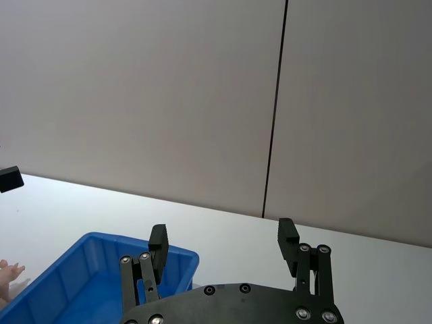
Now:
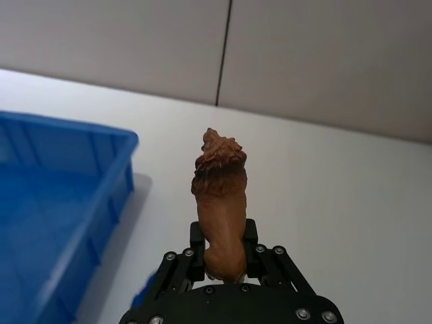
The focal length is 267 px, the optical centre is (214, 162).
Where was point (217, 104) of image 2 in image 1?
[263, 217]
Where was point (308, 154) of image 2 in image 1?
[353, 268]
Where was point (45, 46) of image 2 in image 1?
[130, 171]
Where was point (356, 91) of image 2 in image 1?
[395, 205]
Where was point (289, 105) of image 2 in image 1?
[331, 217]
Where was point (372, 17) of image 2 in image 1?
[395, 146]
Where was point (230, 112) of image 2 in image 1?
[276, 223]
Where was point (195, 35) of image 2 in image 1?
[244, 162]
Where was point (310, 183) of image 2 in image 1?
[356, 300]
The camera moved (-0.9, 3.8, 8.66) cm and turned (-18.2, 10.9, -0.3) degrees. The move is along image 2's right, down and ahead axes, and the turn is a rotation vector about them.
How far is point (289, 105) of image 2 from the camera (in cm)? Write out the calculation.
Same point in image 1: (331, 217)
Lens distortion: small
Without the rotation = (331, 217) rotated by (18.2, -10.9, 0.3) degrees = (273, 131)
Shift in y = 131 - 105 = 26 px
Pixels from centre = 131 - 162 = -31 px
Depth = (focal length * move down - pixels from centre * move ahead) / shift = (267 * 3.8 - (-31) * 8.66) / 26 = (1014.6 - (-268.46)) / 26 = 1283.06 / 26 = 49.3 cm
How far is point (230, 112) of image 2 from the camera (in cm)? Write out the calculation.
Same point in image 1: (276, 223)
Lens distortion: small
Without the rotation = (276, 223) rotated by (18.2, -10.9, 0.3) degrees = (223, 137)
Shift in y = 137 - 112 = 25 px
Pixels from centre = 137 - 162 = -25 px
Depth = (focal length * move down - pixels from centre * move ahead) / shift = (267 * 3.8 - (-25) * 8.66) / 25 = (1014.6 - (-216.5)) / 25 = 1231.1 / 25 = 49.2 cm
